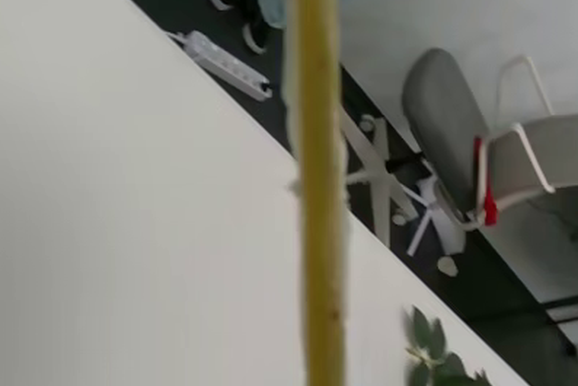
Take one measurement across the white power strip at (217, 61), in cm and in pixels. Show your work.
Real size ≈ 34.7 cm
Edge pixels: (177, 33), (270, 98)
Size in the image = √((270 - 177)² + (98 - 33)²) = 113 px
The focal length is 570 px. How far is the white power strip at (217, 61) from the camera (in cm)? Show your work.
Depth = focal length × real size / size in the image = 570 × 34.7 / 113 = 175.0 cm
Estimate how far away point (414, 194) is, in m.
2.397
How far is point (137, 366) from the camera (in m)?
0.325
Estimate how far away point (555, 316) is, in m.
3.686
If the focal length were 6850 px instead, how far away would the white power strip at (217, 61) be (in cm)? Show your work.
Depth = focal length × real size / size in the image = 6850 × 34.7 / 113 = 2103.5 cm
